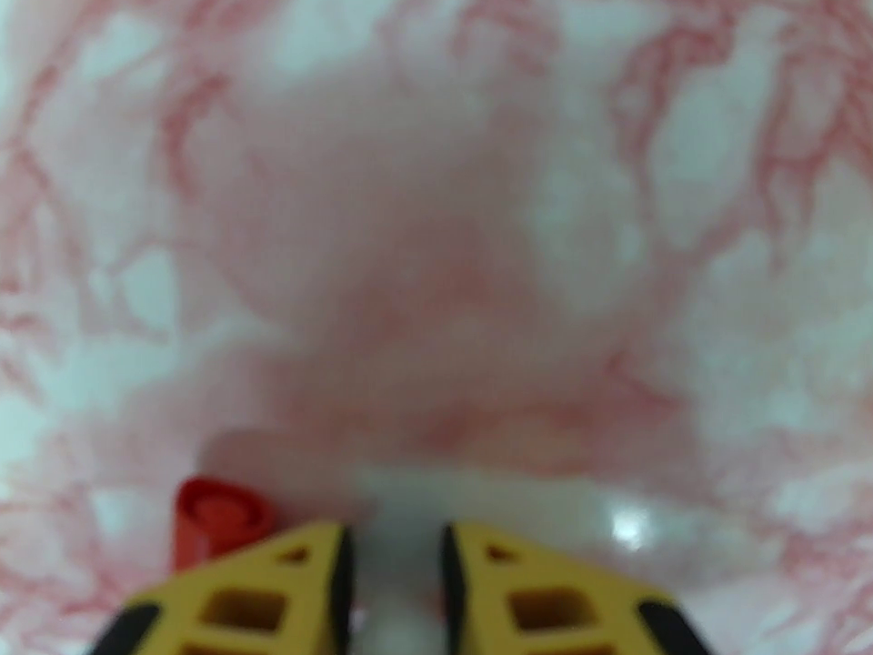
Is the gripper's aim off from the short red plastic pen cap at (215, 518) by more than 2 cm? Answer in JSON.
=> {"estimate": true}
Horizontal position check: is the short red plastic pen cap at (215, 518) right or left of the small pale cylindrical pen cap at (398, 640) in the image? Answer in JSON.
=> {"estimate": "left"}
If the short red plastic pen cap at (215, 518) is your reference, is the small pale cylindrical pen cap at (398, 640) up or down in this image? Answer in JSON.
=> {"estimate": "down"}
